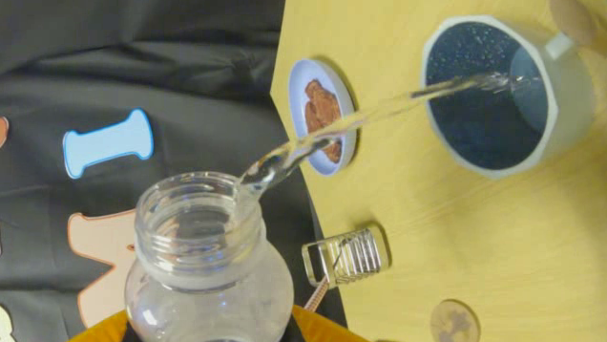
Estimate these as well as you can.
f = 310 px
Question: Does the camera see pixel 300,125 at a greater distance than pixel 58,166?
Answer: no

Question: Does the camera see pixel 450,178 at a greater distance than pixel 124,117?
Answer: no

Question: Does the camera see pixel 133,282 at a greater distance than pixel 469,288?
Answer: no

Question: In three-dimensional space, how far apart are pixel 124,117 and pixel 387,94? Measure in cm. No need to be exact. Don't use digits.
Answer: seventy-four centimetres

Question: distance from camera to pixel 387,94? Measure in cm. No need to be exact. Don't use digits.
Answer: thirty-five centimetres

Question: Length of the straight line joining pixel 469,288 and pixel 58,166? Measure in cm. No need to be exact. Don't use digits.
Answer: ninety-seven centimetres

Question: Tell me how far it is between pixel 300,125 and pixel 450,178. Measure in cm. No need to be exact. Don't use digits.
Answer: thirty-six centimetres

